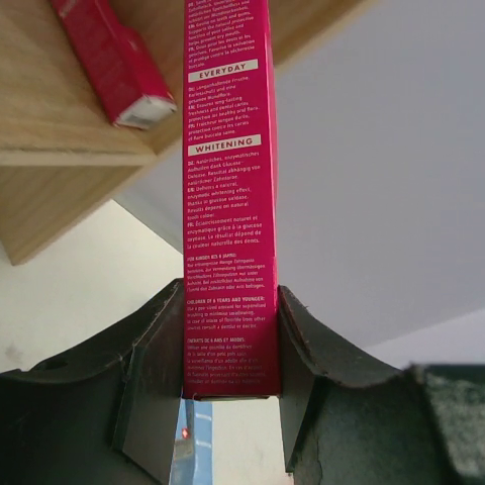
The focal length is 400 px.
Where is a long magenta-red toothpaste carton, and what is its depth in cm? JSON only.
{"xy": [229, 106], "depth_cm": 14.6}
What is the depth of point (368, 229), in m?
0.641
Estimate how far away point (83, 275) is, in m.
0.467
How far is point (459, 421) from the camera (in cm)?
3.1
